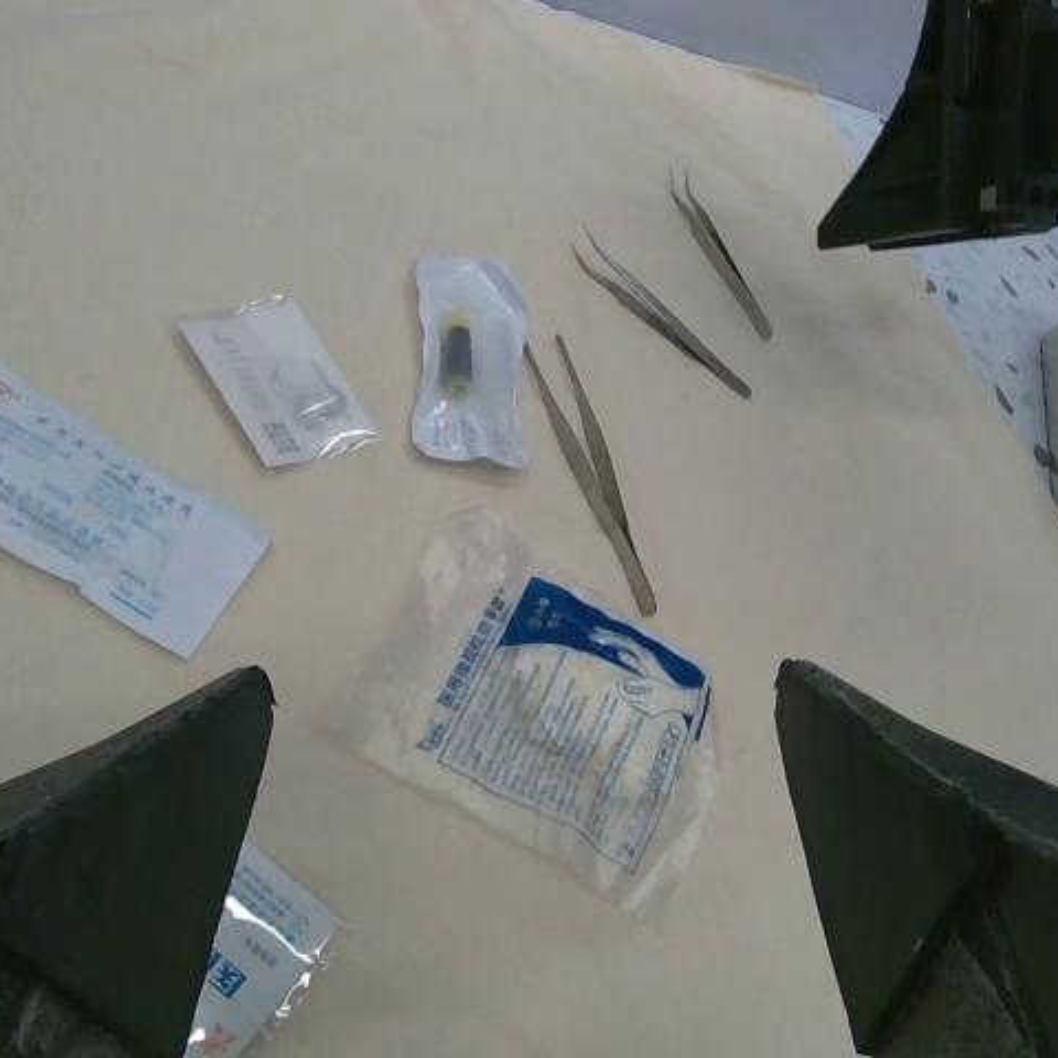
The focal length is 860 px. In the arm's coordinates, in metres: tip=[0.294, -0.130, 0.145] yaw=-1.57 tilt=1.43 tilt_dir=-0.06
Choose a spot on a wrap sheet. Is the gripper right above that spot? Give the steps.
Wrap sheet: at (84, 177)
Where the gripper would land: (350, 846)
Error right in the image ≈ -0.134 m
Error up in the image ≈ 0.226 m
Image right, in the arm's axes = (cos(yaw), sin(yaw)) = (cos(-1.57), sin(-1.57)) = (0.001, -1.000)
Image up, in the arm's axes = (-sin(yaw), cos(yaw)) = (1.000, 0.001)
Move = error right × image right + error up × image up = -0.134 × (0.001, -1.000) + 0.226 × (1.000, 0.001) = (0.226, 0.134) m
Target = tip + move = (0.294, -0.130) + (0.226, 0.134) = (0.520, 0.004) m
Length of the move = √(0.226² + 0.134²) = 0.263 m
Lined up (within 0.02 m)? 0.263 ≥ 0.02, so no
